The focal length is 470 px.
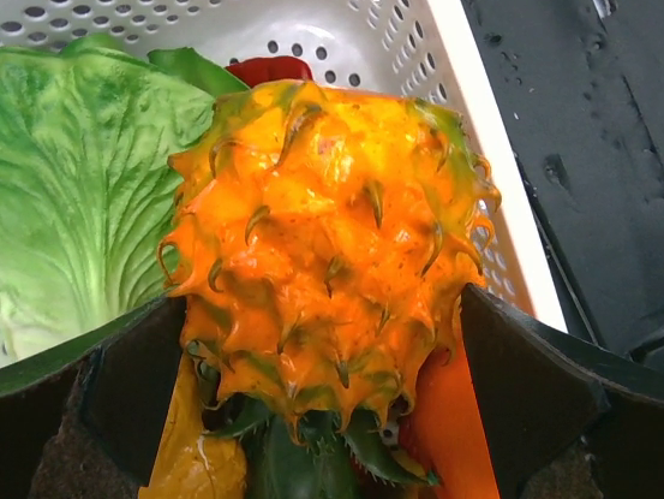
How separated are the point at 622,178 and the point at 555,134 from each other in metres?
0.042

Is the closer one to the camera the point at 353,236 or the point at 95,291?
the point at 353,236

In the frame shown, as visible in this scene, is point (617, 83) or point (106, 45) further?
point (617, 83)

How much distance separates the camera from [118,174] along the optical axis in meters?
0.163

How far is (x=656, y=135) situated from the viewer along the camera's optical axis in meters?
0.230

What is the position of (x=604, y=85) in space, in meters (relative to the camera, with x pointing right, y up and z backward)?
(0.132, 0.079, -0.226)

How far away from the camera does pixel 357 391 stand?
4.93 inches

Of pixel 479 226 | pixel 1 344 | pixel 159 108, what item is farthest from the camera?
pixel 1 344

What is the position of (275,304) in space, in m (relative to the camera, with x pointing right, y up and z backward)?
(-0.014, -0.014, -0.117)

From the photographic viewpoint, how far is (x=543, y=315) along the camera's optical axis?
171 mm

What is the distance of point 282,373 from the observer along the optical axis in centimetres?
12.0

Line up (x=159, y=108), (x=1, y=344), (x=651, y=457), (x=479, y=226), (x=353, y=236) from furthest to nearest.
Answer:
(x=1, y=344) > (x=159, y=108) > (x=479, y=226) > (x=353, y=236) > (x=651, y=457)

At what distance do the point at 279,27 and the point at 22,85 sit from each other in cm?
11.9

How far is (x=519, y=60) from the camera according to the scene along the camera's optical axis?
0.227 meters

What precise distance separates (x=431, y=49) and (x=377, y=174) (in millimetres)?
72

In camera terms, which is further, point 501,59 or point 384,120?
point 501,59

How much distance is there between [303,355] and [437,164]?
0.201ft

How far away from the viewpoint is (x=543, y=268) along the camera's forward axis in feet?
0.547

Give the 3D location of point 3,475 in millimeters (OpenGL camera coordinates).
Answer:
(-46, -31, -65)

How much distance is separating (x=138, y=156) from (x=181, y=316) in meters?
0.062

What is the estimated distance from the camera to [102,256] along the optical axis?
0.169 m

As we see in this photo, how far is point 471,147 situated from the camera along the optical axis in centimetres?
16.3

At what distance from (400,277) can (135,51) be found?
7.10 inches
